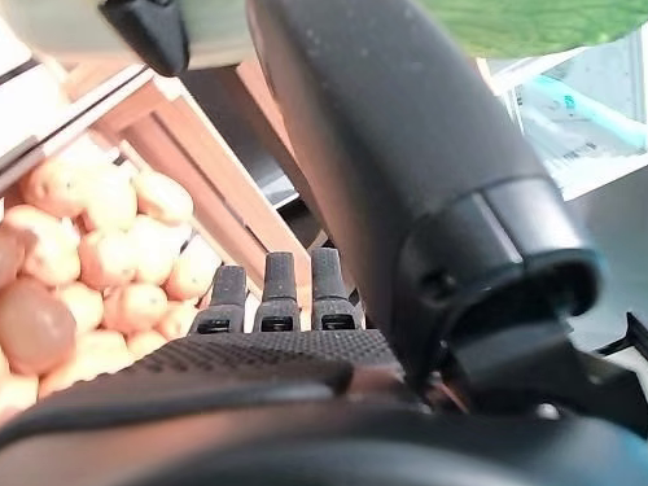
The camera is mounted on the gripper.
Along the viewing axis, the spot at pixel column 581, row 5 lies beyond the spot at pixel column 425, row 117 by sixty-one millimetres.
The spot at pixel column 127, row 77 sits three hundred forty-nine millimetres from the camera.
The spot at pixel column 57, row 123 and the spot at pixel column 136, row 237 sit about one hundred fourteen millimetres from each other.
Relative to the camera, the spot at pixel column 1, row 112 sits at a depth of three hundred fourteen millimetres.
